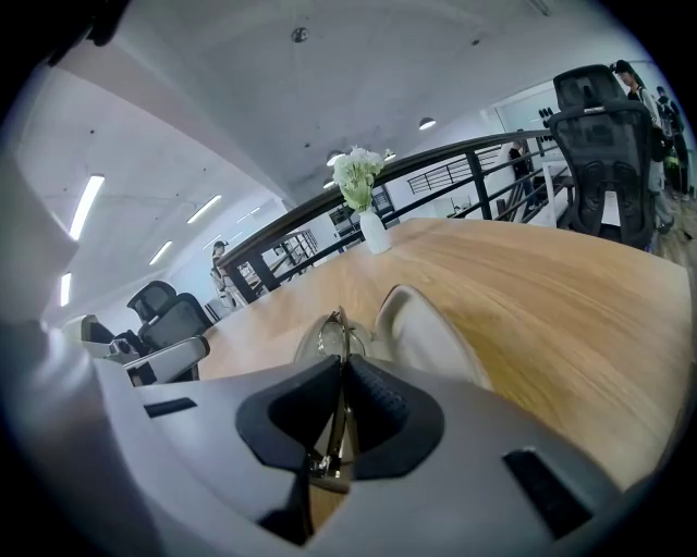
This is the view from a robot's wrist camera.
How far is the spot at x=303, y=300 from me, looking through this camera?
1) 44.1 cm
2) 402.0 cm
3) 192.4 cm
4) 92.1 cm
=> 1
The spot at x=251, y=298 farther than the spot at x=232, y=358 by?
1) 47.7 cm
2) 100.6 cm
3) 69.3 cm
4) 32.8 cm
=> 1
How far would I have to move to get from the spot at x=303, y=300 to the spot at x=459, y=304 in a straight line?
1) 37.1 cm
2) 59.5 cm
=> 1
